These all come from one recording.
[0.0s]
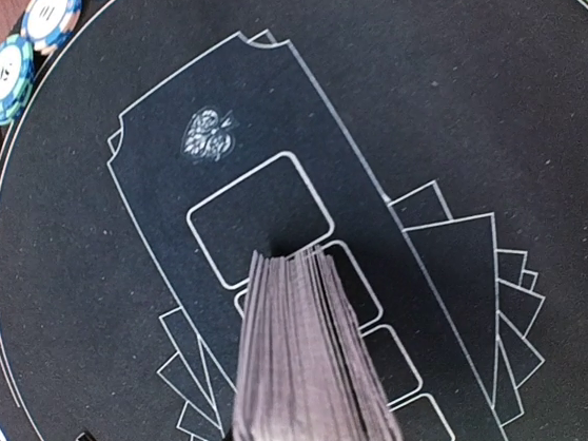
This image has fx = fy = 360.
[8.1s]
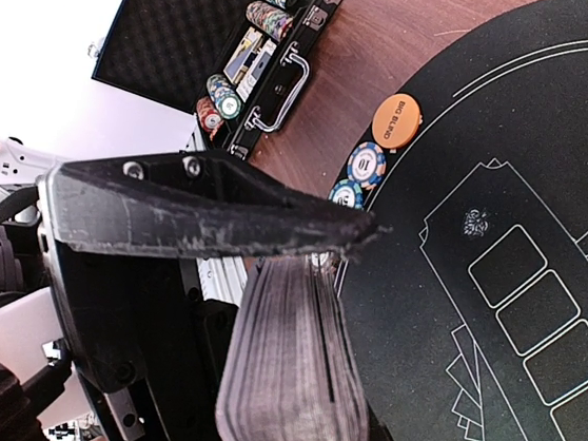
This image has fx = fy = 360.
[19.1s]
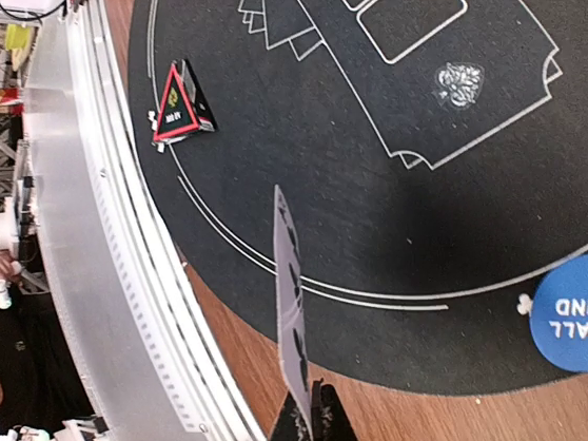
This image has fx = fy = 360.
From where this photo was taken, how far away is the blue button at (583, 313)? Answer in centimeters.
10.3 centimetres

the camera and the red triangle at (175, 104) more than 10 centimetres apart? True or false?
true

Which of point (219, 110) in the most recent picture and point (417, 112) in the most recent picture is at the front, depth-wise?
point (417, 112) in the most recent picture

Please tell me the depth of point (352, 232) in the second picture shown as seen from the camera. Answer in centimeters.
7.0 centimetres

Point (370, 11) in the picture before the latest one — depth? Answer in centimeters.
33.6 centimetres

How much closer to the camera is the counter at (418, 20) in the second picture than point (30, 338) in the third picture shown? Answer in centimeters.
50.9 centimetres

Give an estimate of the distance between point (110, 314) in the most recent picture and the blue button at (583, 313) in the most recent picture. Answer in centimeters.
44.7 centimetres

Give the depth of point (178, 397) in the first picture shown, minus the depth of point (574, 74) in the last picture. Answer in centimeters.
3.9 centimetres

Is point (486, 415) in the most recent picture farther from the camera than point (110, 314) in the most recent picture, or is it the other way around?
point (110, 314) in the most recent picture

